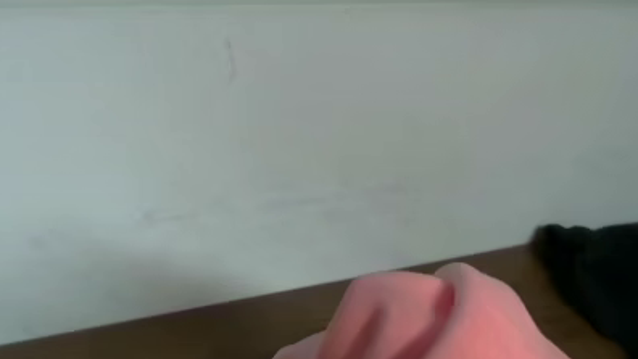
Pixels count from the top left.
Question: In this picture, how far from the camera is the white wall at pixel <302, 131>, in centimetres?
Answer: The camera is 51.2 centimetres from the white wall at pixel <302, 131>.

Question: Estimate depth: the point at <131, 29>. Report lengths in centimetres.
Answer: 40.8 centimetres or so.

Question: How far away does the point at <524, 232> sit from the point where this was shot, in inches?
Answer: Around 29.0 inches.

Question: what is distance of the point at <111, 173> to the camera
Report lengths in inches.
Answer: That's 18.7 inches.

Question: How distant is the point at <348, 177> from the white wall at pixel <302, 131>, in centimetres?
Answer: It's about 8.6 centimetres.

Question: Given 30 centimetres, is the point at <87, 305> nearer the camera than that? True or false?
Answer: false

